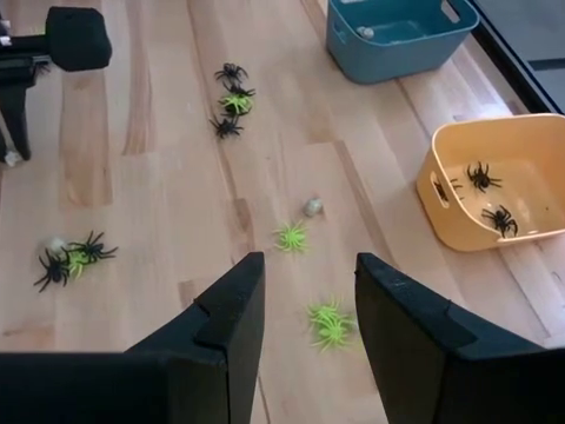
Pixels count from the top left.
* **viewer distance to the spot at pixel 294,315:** 0.29 metres
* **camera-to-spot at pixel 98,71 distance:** 0.39 metres
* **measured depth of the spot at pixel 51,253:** 0.29 metres
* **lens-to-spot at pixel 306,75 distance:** 0.42 metres
